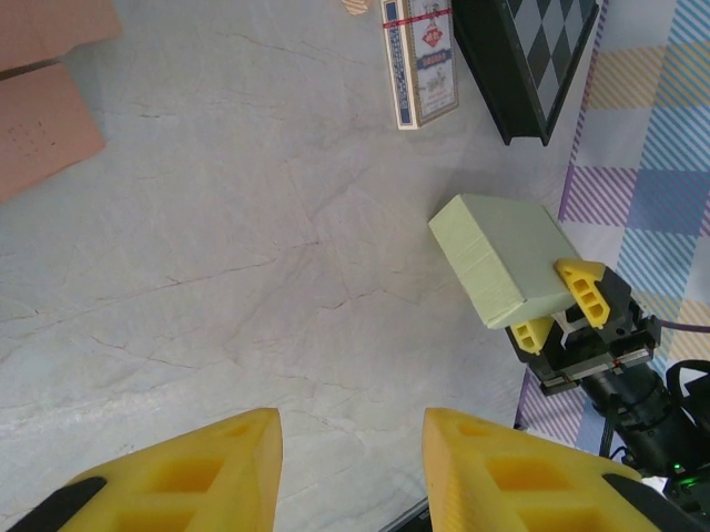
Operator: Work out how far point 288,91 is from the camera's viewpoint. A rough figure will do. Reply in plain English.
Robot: Close to 0.25 meters.
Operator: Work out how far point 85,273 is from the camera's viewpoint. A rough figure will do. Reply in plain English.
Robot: Close to 0.19 meters.
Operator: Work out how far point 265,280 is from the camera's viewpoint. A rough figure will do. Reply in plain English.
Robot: Close to 0.26 meters.
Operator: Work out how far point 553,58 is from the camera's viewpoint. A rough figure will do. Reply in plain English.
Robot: Close to 0.41 meters.
